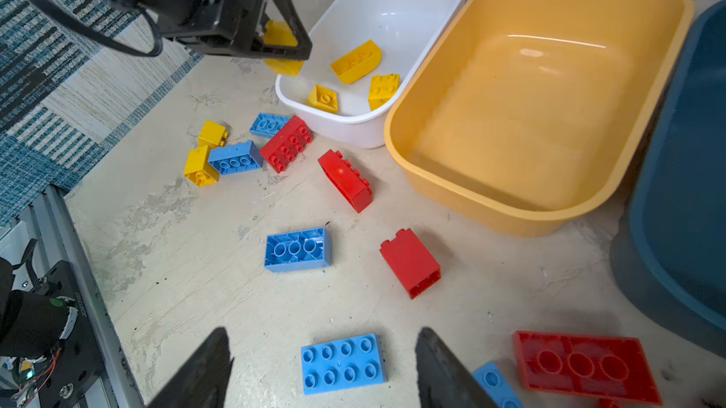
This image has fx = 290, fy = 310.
### To keep the red lego @ column 596, row 366 from colliding with the yellow lego @ column 357, row 64, which sideways direction in the image should it not be moved, left or right?
Left.

### Rotate this image 180 degrees: would the red lego @ column 596, row 366 then appear lower than the yellow lego @ column 357, row 64?
No.

### Compared with the left side of the image, does the right side show less or more of the yellow-orange plastic tub @ column 522, row 113?
More.

### Which way would a fan aimed from the studs-up blue brick @ column 487, row 375 at the long blue lego @ column 340, row 364 push the air, right or left as seen by the camera?
Left.

### When the long blue lego @ column 340, row 364 and the studs-up blue brick @ column 487, row 375 are slid together sideways, which edge of the long blue lego @ column 340, row 364 makes contact, right or left?
Right.

### Which of the yellow lego @ column 357, row 64 or the long blue lego @ column 340, row 364 could the wrist camera touch with a longer straight move?
The yellow lego.

